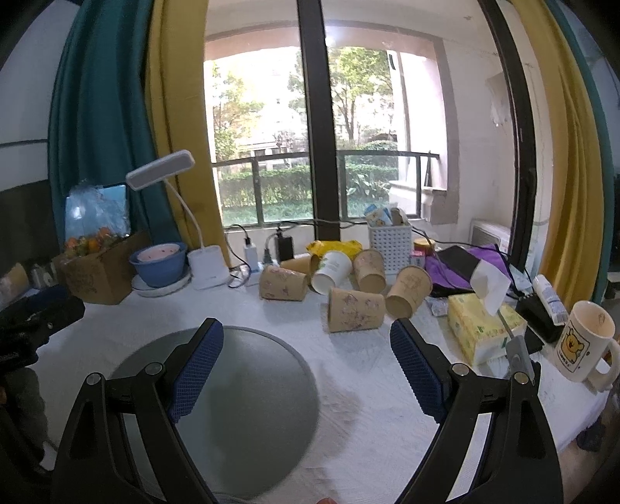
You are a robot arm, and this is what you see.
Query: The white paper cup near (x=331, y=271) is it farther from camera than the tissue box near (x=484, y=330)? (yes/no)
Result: yes
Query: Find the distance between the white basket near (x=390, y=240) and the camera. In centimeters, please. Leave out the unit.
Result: 50.9
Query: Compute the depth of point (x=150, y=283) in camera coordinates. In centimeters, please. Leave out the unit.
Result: 50.7
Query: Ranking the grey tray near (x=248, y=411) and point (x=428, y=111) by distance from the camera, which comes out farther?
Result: point (x=428, y=111)
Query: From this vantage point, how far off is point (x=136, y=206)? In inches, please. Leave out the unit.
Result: 22.9
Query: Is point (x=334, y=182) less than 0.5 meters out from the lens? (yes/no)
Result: no
